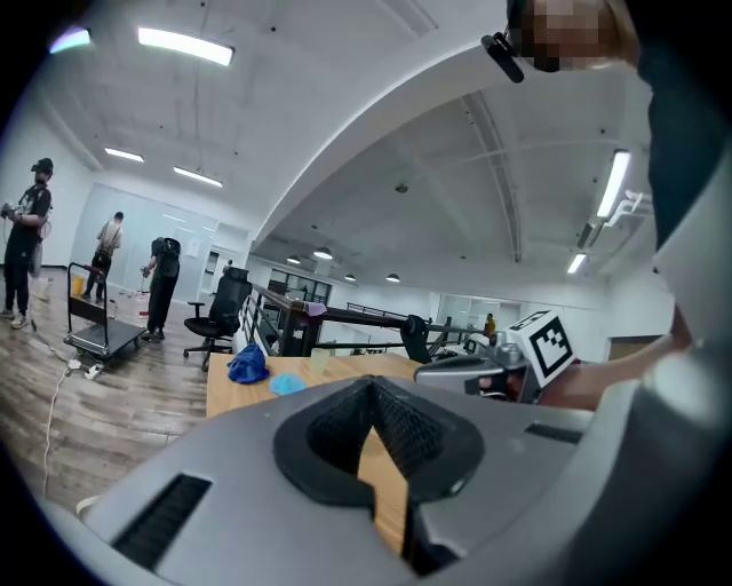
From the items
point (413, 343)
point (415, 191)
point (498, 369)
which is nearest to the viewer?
point (498, 369)

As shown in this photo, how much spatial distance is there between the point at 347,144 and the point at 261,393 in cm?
152.1

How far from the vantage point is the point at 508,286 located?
4.61 m

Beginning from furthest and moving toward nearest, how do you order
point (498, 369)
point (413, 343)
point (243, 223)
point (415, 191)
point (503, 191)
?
point (243, 223), point (415, 191), point (503, 191), point (413, 343), point (498, 369)

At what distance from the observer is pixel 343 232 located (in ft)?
17.79

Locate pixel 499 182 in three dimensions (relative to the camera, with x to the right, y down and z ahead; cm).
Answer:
(211.4, -175.7, 214.5)

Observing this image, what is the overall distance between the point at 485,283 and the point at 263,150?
22.819ft

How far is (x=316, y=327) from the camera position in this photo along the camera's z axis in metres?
1.00

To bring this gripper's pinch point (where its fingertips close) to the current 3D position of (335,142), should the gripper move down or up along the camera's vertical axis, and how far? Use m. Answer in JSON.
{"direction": "up", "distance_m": 1.140}

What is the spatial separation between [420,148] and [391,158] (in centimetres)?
50.4

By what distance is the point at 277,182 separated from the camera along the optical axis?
364.5 cm

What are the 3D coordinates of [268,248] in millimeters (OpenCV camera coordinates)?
(-3965, -1600, 6050)

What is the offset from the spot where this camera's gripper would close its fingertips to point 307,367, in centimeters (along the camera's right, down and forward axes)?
(-29.2, 30.1, 60.3)

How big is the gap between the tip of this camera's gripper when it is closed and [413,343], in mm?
1331

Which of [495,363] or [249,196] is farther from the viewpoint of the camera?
[249,196]

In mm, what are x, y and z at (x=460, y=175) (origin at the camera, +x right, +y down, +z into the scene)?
(1513, -1913, 2372)

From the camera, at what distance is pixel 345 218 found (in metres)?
4.50

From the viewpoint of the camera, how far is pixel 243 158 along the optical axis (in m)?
2.82

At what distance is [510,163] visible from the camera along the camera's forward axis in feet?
5.56

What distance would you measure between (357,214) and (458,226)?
100.24 inches

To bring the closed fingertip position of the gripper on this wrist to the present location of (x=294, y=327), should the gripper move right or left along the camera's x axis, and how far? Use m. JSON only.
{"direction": "left", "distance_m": 0.440}

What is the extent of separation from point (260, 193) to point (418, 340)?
219.05 inches

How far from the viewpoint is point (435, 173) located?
249.5cm

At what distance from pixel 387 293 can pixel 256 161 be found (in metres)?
5.50

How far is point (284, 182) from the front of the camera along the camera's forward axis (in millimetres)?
3632

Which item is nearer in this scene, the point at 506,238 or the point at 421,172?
the point at 421,172

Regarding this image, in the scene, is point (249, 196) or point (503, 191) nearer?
point (503, 191)
